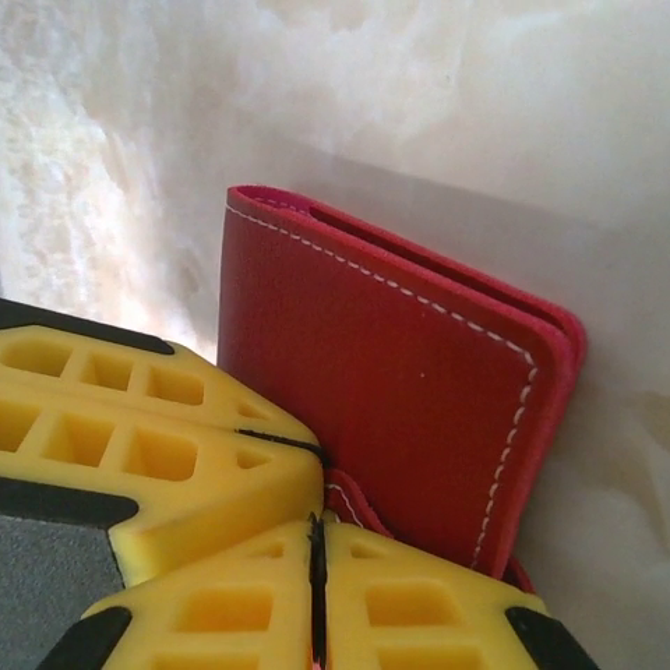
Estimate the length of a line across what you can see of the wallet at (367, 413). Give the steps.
True size ≈ 4.7 cm
Edges: (331, 508), (430, 251)
Apparent size = √((430 - 331)² + (508 - 251)²) = 275 px
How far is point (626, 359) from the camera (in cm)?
6.8
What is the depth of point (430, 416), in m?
0.077
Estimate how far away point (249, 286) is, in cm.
10.7
